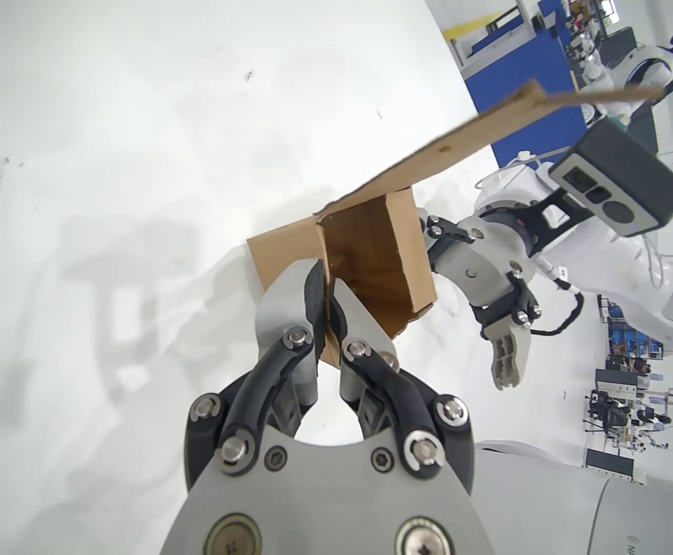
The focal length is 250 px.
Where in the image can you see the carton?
(376, 253)

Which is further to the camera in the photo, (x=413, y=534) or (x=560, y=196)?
(x=560, y=196)

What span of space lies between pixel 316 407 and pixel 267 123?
0.242m

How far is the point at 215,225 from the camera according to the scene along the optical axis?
0.576 ft

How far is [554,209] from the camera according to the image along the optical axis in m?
0.207

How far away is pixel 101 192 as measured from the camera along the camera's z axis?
138 mm

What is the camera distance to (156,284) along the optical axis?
15.3cm

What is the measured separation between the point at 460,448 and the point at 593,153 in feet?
0.571

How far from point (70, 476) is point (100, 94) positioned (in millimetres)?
219

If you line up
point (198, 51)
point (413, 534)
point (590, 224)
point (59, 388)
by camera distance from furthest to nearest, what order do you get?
point (590, 224), point (198, 51), point (59, 388), point (413, 534)

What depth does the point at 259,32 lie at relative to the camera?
8.00 inches

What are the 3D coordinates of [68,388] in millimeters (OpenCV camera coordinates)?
(-138, 56, 124)

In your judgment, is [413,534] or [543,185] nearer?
[413,534]

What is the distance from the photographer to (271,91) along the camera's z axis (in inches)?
8.17

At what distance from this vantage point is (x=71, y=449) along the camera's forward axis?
12.1 cm

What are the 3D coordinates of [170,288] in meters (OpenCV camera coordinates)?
(-0.100, 0.003, 0.157)

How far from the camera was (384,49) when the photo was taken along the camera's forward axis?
0.304 m

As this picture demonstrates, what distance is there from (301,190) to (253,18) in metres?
0.154
